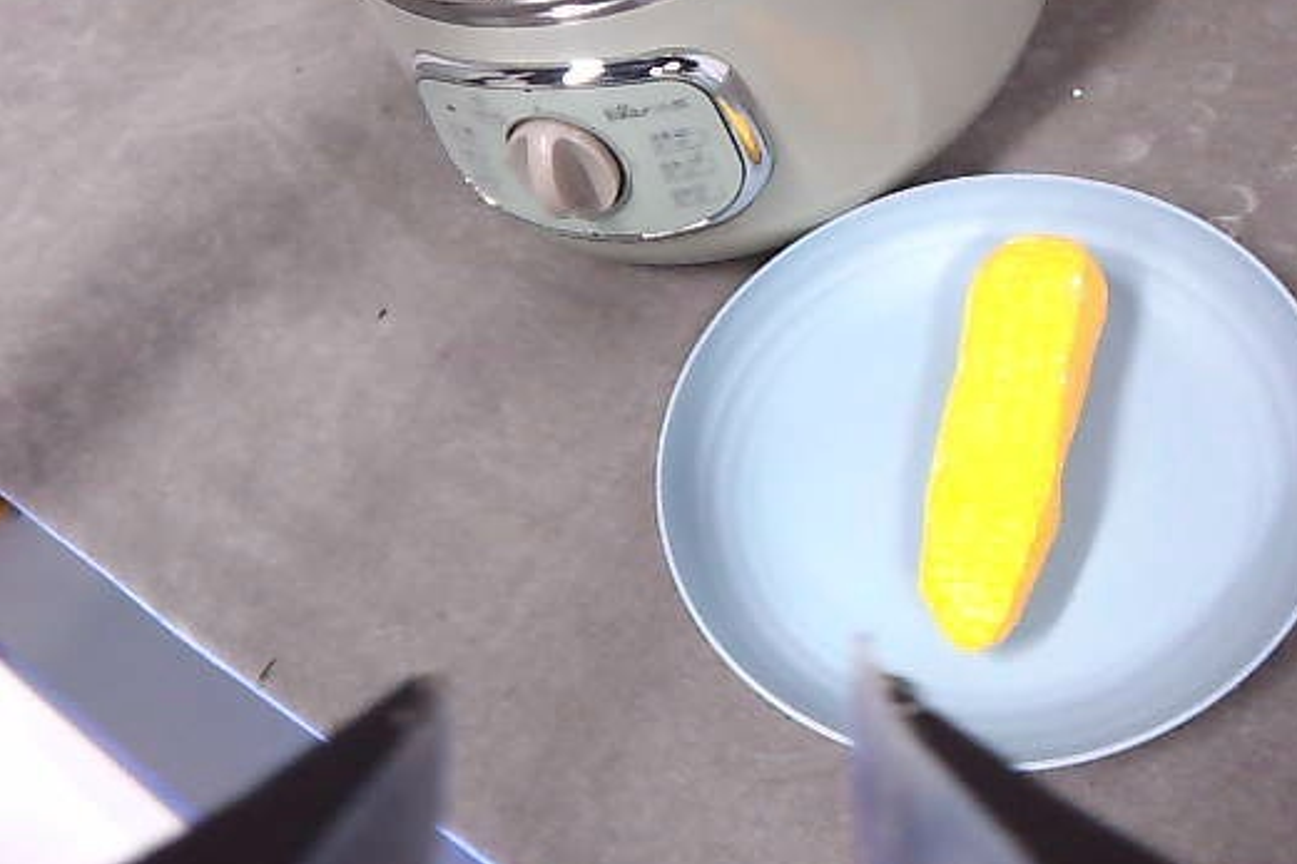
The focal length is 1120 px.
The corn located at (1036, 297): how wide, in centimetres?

Around 3.5cm.

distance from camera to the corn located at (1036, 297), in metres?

Around 0.335m.

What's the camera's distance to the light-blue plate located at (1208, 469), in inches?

Around 13.1in.

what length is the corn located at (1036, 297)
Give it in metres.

Around 0.128m.

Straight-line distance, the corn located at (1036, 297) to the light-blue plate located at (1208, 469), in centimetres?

Around 7.1cm.

